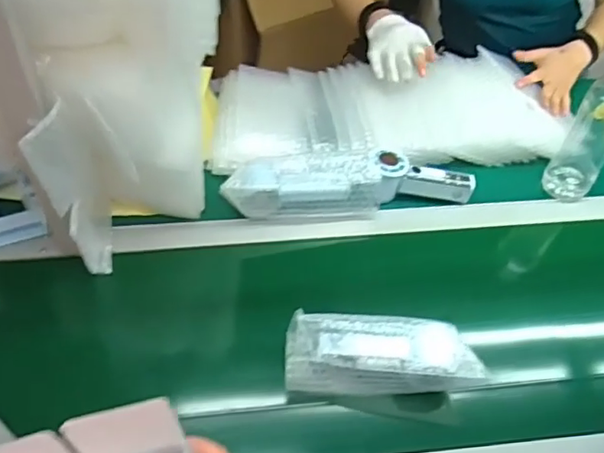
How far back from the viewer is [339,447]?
1.182 m

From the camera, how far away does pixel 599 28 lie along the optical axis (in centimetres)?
108.6

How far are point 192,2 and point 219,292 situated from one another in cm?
57.3

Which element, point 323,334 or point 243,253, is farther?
point 243,253

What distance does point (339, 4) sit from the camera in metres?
1.117

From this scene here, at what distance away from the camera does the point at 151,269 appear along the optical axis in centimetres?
92.3

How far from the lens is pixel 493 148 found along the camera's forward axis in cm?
87.7

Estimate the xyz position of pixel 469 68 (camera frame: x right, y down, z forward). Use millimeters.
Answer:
(269, -252, 944)

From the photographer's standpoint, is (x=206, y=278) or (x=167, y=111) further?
(x=206, y=278)

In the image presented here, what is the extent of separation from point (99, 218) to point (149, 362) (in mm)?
363

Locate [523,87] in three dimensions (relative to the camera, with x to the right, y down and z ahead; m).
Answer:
(0.350, -0.218, 0.932)

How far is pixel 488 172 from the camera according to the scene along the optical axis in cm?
90.4

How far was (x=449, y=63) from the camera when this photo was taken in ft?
3.073

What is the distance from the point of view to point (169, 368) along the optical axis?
1039mm

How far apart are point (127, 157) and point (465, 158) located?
513 mm

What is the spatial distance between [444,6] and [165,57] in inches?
29.83

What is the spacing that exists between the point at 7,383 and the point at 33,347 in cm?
6.7

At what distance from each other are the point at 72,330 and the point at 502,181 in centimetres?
72.3

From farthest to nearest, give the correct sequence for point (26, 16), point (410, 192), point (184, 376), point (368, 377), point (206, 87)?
point (184, 376), point (206, 87), point (410, 192), point (368, 377), point (26, 16)

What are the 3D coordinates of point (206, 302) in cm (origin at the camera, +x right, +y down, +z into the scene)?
(-17.5, 14.0, 101.0)

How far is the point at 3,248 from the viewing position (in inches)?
27.99

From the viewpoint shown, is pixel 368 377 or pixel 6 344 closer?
pixel 368 377

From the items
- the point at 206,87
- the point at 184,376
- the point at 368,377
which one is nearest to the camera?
the point at 368,377
